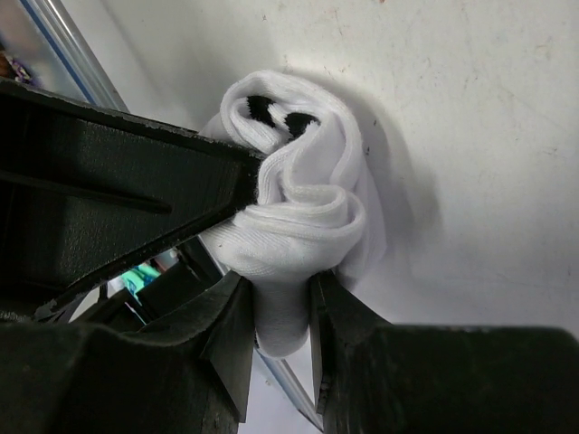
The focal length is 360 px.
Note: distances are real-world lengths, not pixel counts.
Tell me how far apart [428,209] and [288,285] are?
50 millimetres

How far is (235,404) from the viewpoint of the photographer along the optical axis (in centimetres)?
8.6

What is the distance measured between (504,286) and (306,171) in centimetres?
6.1

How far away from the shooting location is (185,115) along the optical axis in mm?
182

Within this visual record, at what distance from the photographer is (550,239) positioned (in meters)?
0.07

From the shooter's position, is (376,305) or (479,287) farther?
(376,305)

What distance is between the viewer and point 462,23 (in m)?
0.06

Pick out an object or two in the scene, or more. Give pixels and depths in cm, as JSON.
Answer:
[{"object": "sock", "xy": [308, 218], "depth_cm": 10.4}, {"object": "white table", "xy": [470, 136], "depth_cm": 7.5}]

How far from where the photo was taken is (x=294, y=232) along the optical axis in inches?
4.16

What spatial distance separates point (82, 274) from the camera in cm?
10.8

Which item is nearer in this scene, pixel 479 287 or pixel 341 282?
pixel 479 287

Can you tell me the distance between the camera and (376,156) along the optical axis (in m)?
0.10

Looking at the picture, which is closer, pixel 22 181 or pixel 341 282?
pixel 22 181

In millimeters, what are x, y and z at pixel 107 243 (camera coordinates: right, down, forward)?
(-57, 9, 107)

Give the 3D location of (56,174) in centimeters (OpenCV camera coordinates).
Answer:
(-6.8, -1.2, 10.0)

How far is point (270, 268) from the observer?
11.1 cm

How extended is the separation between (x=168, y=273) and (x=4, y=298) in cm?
25.9

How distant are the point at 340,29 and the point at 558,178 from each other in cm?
5.6
